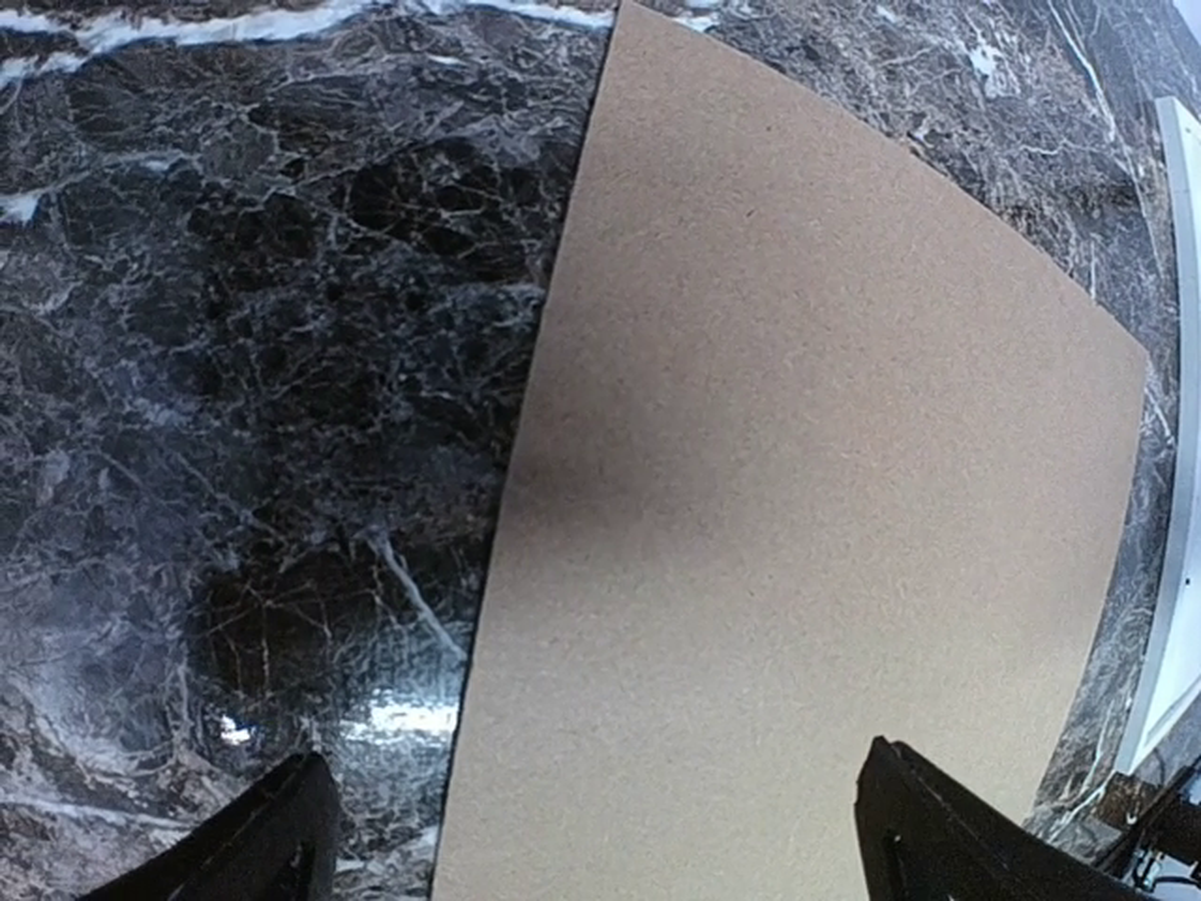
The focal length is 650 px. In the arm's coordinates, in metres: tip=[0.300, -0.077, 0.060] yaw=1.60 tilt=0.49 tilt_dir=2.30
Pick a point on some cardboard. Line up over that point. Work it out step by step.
Cardboard: at (822, 458)
Where the gripper would land: (515, 676)
Gap right in the picture ≈ 0.082 m
Gap up in the picture ≈ 0.044 m
Picture right, in the arm's axes = (cos(yaw), sin(yaw)) = (cos(1.60), sin(1.60)) = (-0.029, 1.000)
Picture up, in the arm's axes = (-sin(yaw), cos(yaw)) = (-1.000, -0.029)
Move = gap right * picture right + gap up * picture up = 0.082 * (-0.029, 1.000) + 0.044 * (-1.000, -0.029) = (-0.046, 0.081) m
Target = tip + move = (0.300, -0.077) + (-0.046, 0.081) = (0.254, 0.004) m
Length of the move = sqrt((-0.046)^2 + 0.081^2) = 0.093 m
Lined up to begin with (within 0.02 m)? 0.093 >= 0.02, so no
